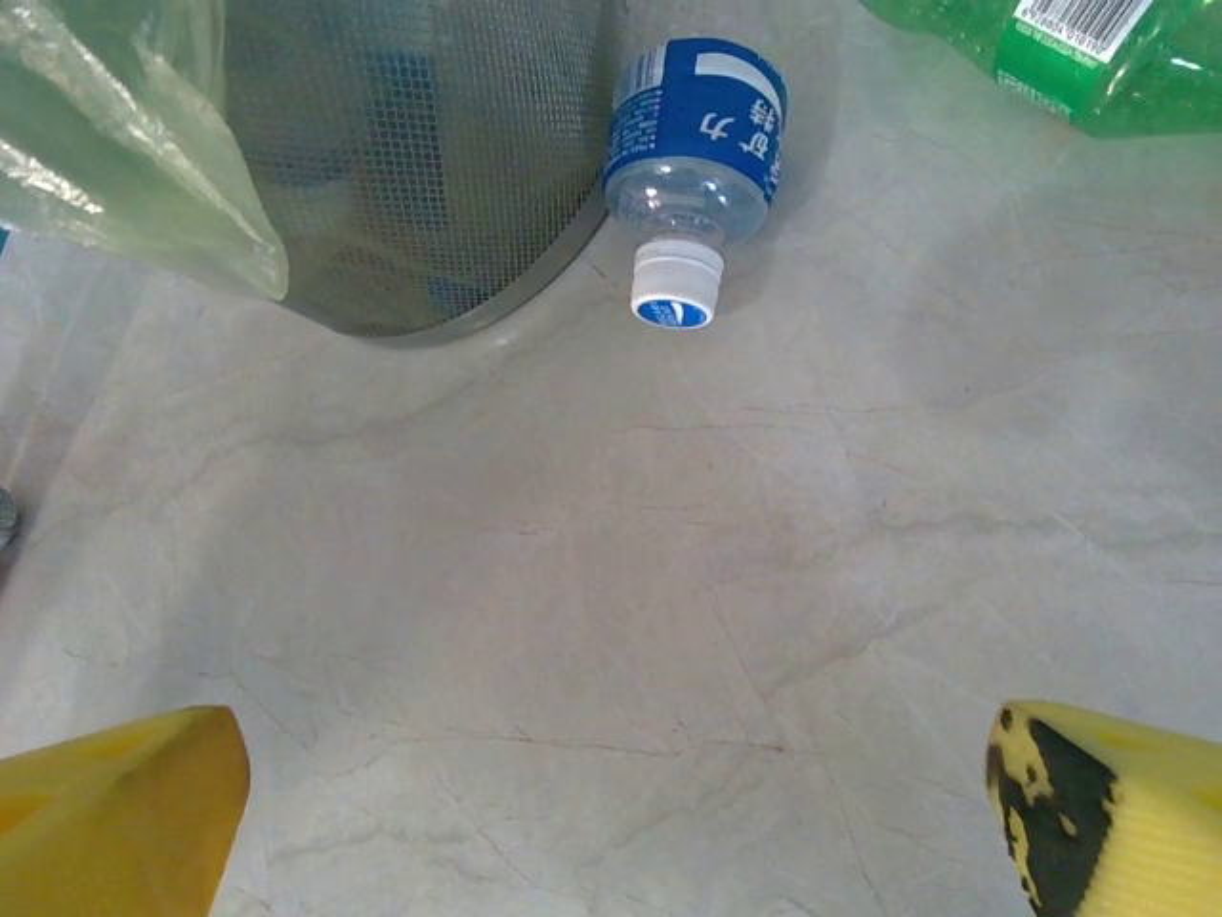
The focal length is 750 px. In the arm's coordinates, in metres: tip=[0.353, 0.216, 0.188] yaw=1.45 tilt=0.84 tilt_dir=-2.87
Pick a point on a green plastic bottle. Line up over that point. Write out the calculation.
Green plastic bottle: at (1127, 67)
Going straight down, the gripper lands at: (826, 711)
Gap right in the image ≈ 0.108 m
Gap up in the image ≈ 0.173 m
Image right, in the arm's axes = (cos(yaw), sin(yaw)) = (cos(1.45), sin(1.45)) = (0.121, 0.993)
Image up, in the arm's axes = (-sin(yaw), cos(yaw)) = (-0.993, 0.121)
Move = gap right × image right + gap up × image up = 0.108 × (0.121, 0.993) + 0.173 × (-0.993, 0.121) = (-0.159, 0.128) m
Target = tip + move = (0.353, 0.216) + (-0.159, 0.128) = (0.194, 0.344) m
Length of the move = √((-0.159)² + 0.128²) = 0.204 m
Lined up before moving (within 0.02 m)? 0.204 ≥ 0.02, so no
